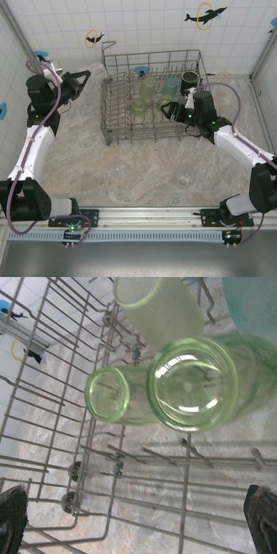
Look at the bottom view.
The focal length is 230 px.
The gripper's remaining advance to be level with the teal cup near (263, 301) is 14.3 cm.
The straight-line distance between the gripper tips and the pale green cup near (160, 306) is 19.8 cm.
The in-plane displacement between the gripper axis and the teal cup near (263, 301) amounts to 10.9 cm to the right and 7.8 cm up.
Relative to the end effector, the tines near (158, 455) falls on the right.
